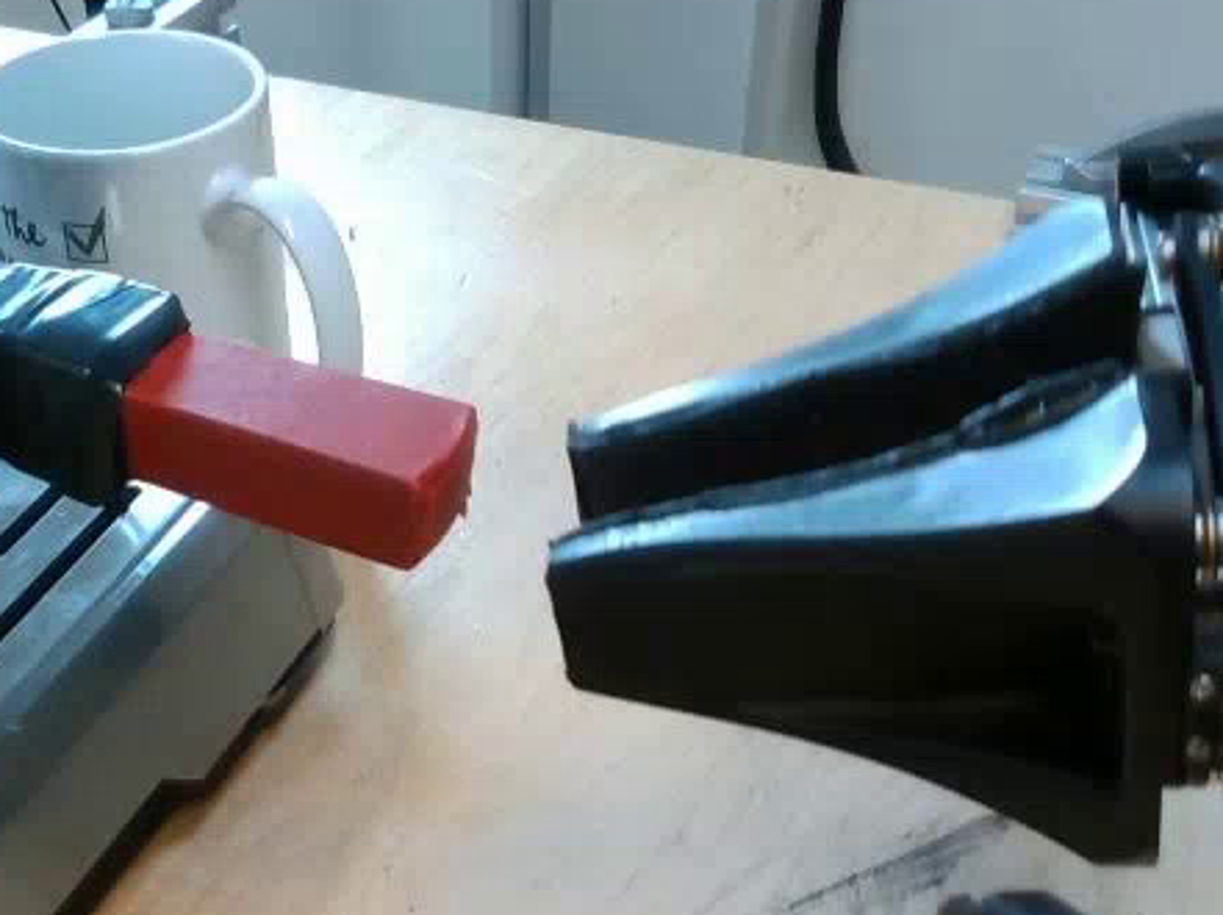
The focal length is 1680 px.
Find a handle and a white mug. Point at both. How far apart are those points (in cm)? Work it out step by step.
Handle: at (275, 201), depth ≈ 42.8 cm
White mug: at (176, 145), depth ≈ 42.4 cm
Difference in the image plane ≈ 2.8 cm
Depth difference = 42.8 - 42.4 = 0.4 cm
Total distance = √(difference in the image plane² + depth difference²) = √(2.8² + 0.4²) = 2.8 cm
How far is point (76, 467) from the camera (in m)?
0.235
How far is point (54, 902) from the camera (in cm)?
32.8
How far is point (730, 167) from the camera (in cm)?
61.3
